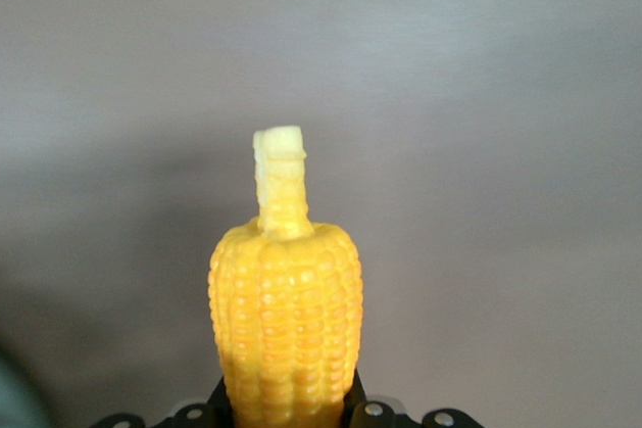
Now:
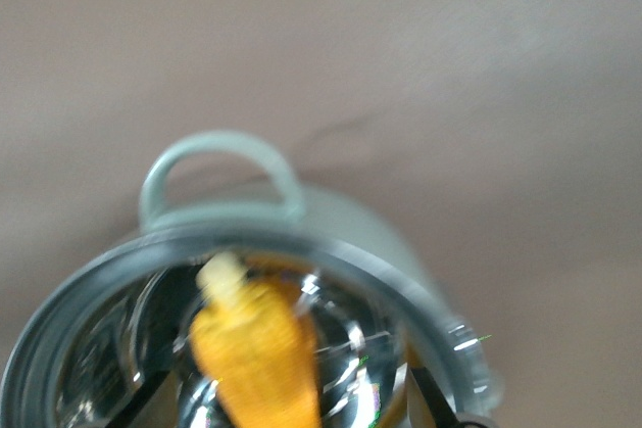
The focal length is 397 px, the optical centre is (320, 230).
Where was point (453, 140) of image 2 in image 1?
[60, 247]
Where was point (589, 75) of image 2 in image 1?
[187, 195]
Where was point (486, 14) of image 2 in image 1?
[68, 130]
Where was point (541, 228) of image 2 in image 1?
[168, 331]
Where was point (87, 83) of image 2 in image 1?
out of view
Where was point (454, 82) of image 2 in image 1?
[49, 193]
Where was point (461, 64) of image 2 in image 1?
[53, 177]
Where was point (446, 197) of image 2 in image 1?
[65, 299]
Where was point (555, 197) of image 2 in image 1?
[176, 304]
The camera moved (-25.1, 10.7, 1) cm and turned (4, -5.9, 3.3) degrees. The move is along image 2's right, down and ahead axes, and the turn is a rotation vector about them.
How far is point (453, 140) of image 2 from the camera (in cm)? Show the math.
Match in image 1: (60, 247)
Lens distortion: small
With the camera's turn undone = (60, 247) rotated by (-4, 5.9, -3.3) degrees = (116, 286)
Parallax in x = 116 - 453 = -337 px
Pixels from centre = 116 - 320 = -204 px
Depth = (focal length * move right - pixels from centre * move ahead) / parallax = (397 * (-25.1) - (-204) * 1) / (-337) = (-9964.7 - (-204)) / (-337) = -9760.7 / (-337) = 29.0 cm
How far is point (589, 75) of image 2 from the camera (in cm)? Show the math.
Match in image 1: (187, 195)
Lens distortion: small
With the camera's turn undone = (187, 195) rotated by (-4, 5.9, -3.3) degrees = (230, 230)
Parallax in x = 230 - 589 = -359 px
Pixels from centre = 230 - 320 = -90 px
Depth = (focal length * move right - pixels from centre * move ahead) / parallax = (397 * (-25.1) - (-90) * 1) / (-359) = (-9964.7 - (-90)) / (-359) = -9874.7 / (-359) = 27.5 cm
